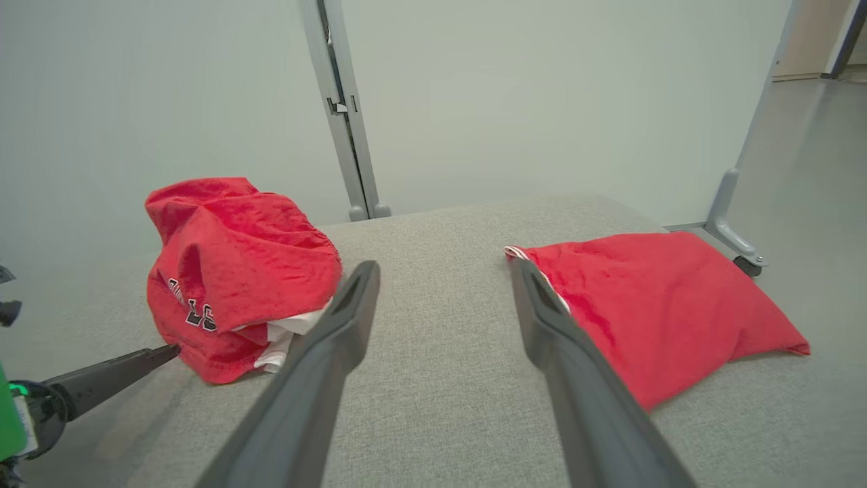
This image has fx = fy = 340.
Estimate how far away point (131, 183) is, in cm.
76.4
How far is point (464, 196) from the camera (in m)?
0.88
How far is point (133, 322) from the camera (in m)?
0.35
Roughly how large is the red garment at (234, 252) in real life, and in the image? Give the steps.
Actual span ≈ 16.5 cm
Edges: (155, 321), (292, 202)
Span in pixels = √((292 - 155)² + (321 - 202)²) = 181 px
